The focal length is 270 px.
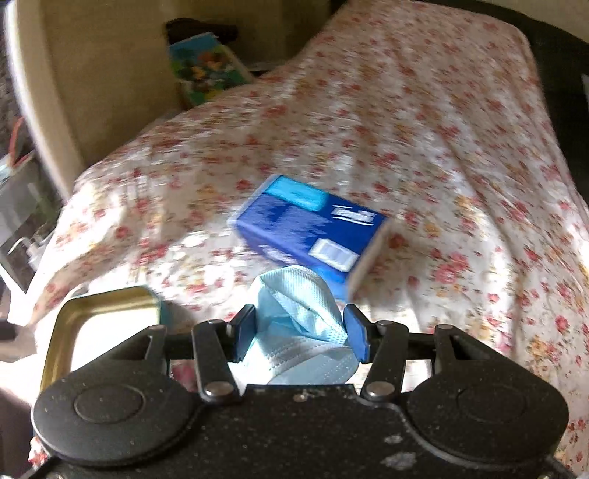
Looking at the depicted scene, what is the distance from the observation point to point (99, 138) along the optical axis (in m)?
0.459

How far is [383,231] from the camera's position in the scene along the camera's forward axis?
285mm

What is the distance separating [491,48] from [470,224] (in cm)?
66.6

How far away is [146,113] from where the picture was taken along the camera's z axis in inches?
21.67

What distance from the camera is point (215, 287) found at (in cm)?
32.0

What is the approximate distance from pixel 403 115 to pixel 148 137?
0.531 meters

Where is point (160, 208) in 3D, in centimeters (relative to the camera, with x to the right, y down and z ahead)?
(-20.8, -5.0, 36.6)

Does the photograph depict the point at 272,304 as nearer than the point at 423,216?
Yes

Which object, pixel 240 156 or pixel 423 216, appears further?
pixel 240 156

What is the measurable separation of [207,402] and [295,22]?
1282mm

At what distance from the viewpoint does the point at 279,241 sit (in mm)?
278

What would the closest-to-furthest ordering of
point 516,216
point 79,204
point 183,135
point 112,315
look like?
point 112,315 < point 516,216 < point 79,204 < point 183,135

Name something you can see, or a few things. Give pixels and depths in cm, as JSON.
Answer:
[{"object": "crumpled face mask", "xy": [300, 324], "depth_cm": 12.8}, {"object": "tin", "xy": [107, 302], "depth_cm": 30.7}, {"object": "bedspread", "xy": [442, 147], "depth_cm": 44.0}, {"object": "tissue box", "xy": [309, 228], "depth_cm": 27.8}]

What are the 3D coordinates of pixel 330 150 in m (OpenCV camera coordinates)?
(0.051, -0.164, 0.471)

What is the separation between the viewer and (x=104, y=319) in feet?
0.976

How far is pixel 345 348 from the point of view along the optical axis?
118 millimetres

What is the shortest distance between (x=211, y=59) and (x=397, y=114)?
0.600 meters

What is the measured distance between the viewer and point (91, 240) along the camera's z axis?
0.351 meters
